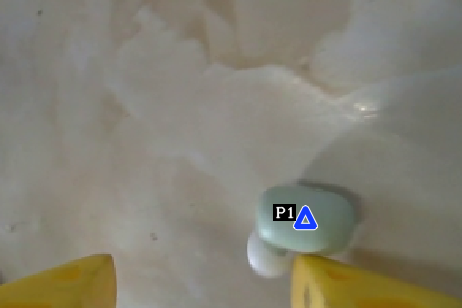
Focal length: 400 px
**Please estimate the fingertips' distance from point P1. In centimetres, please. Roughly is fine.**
3 cm.

